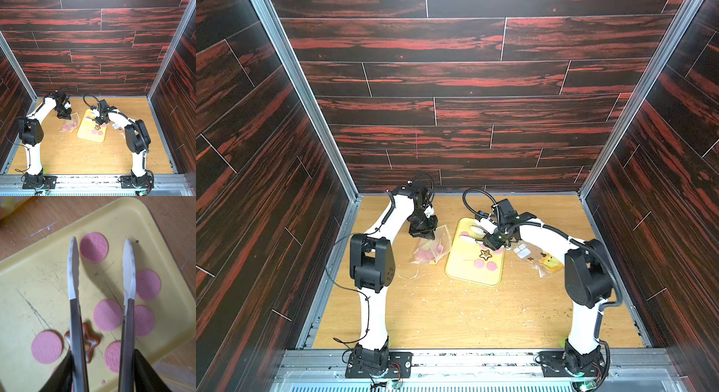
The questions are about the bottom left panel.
Is the gap between the fingertips and the star cookie at pixel <91, 341> smaller than 3 cm? True or false?

false

